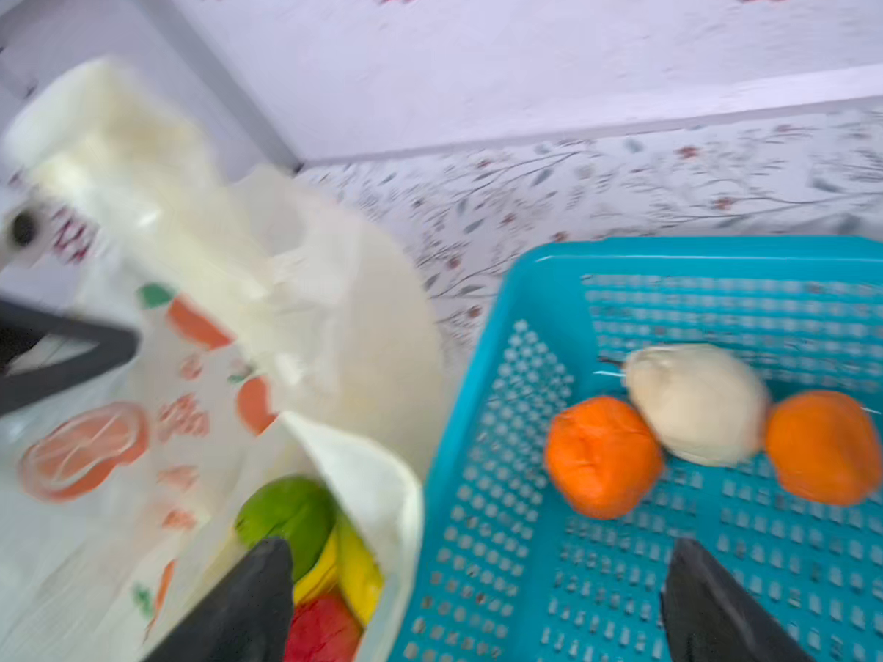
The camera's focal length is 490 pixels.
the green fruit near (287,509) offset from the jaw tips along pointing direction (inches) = 8
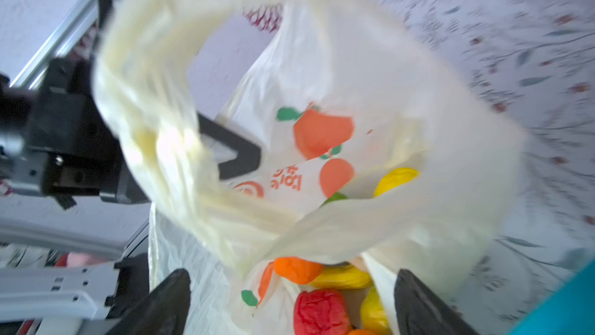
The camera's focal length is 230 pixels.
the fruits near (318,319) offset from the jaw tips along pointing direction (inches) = 4
